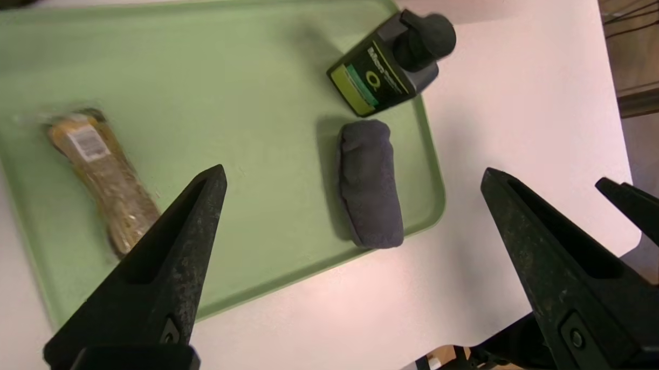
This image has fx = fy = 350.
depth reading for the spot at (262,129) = 333 mm
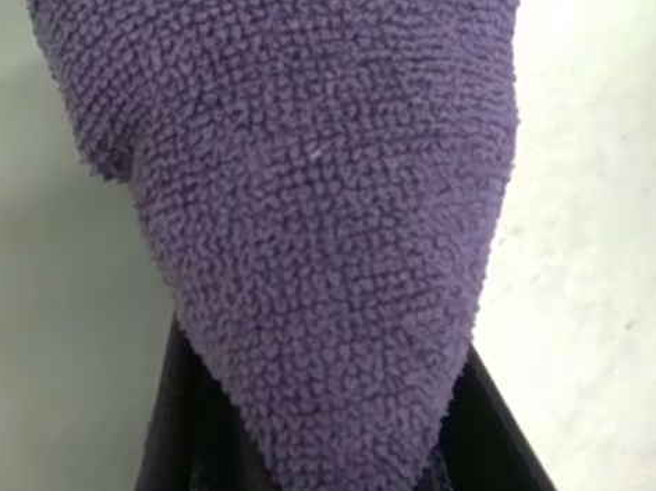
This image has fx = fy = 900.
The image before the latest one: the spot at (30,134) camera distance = 259 mm
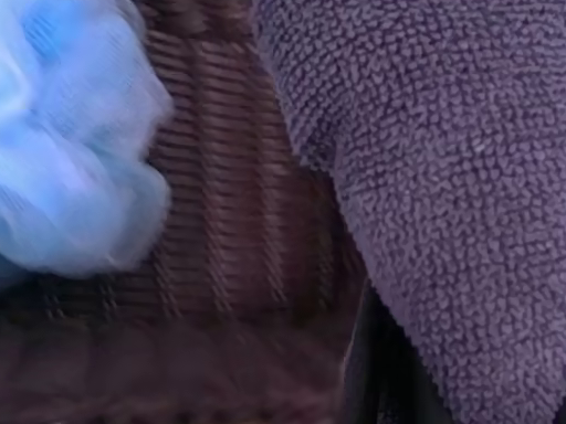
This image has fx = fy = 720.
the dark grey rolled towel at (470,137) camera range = 88 mm
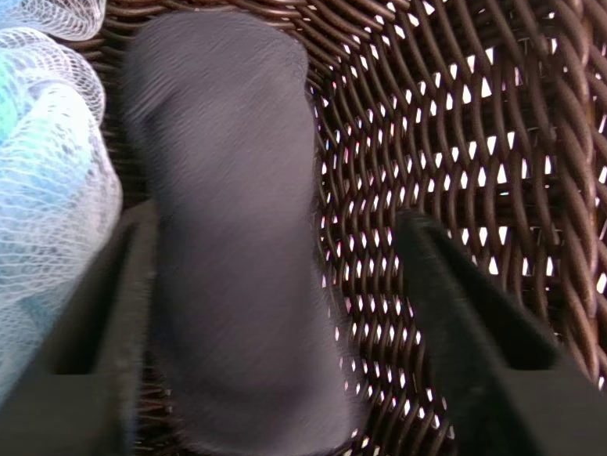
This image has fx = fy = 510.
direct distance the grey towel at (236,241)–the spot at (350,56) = 86 mm
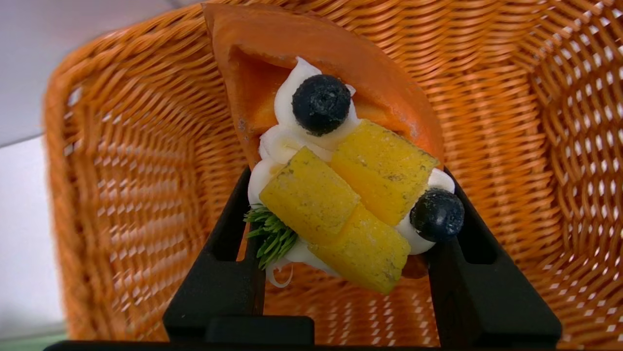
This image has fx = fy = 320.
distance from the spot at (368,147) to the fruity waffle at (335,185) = 13 mm
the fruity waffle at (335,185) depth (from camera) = 76 mm
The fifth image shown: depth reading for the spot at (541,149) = 184 mm
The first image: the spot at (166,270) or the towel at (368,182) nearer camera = the spot at (166,270)
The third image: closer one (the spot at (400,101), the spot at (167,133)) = the spot at (400,101)
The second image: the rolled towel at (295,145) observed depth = 90 mm
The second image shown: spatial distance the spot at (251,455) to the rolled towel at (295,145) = 31 mm
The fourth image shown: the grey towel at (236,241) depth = 133 mm
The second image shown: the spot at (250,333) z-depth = 90 mm
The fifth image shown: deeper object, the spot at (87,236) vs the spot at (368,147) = the spot at (87,236)
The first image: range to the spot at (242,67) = 328 mm
